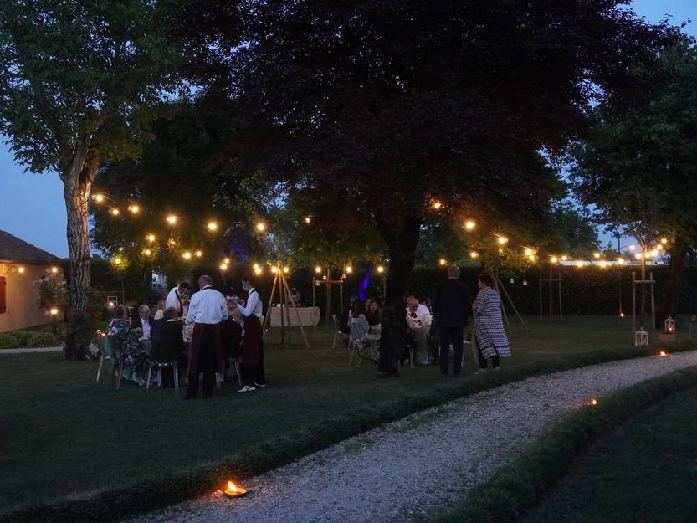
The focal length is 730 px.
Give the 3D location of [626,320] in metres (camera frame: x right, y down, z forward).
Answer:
(10.67, 2.28, 28.37)

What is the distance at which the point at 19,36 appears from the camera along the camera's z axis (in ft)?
51.2

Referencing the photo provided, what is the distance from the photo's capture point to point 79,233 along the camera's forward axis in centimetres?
1744

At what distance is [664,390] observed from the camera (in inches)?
402

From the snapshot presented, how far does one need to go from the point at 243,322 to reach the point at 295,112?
3.47 m

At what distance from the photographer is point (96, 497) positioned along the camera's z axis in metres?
5.15

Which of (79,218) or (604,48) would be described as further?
(79,218)

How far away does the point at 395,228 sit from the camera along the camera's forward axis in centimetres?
1442

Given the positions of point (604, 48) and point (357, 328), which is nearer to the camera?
point (604, 48)

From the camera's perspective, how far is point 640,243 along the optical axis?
792 inches

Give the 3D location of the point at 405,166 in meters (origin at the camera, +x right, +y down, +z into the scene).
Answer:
(0.82, -1.36, 10.53)

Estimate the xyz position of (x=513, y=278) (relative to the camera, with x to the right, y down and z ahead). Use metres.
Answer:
(7.08, 0.72, 31.60)

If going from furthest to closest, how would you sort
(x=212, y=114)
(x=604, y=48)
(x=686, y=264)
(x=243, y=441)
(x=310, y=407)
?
(x=686, y=264) → (x=212, y=114) → (x=604, y=48) → (x=310, y=407) → (x=243, y=441)

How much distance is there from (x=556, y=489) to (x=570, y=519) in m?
0.83

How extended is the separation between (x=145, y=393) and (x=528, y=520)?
24.4 feet

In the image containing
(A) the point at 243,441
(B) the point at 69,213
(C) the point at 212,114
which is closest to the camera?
(A) the point at 243,441

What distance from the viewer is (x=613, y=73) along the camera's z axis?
11902mm

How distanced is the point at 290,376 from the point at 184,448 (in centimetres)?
576

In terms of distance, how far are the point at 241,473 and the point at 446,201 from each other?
20.6ft

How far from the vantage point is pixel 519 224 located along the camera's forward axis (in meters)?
15.2

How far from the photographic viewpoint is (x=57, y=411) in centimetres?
939

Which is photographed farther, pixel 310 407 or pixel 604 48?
pixel 604 48

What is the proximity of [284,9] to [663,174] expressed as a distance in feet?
43.9
